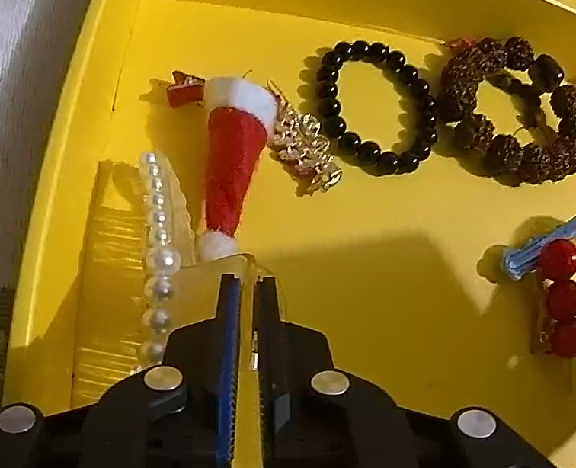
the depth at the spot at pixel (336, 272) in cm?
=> 18.4 cm
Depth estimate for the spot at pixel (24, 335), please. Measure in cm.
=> 10.3 cm
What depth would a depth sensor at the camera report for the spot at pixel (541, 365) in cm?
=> 19.4 cm
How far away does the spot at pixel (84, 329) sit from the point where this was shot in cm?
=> 15.4 cm
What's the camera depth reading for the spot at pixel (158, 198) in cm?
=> 15.4 cm
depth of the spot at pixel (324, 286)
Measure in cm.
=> 18.2 cm
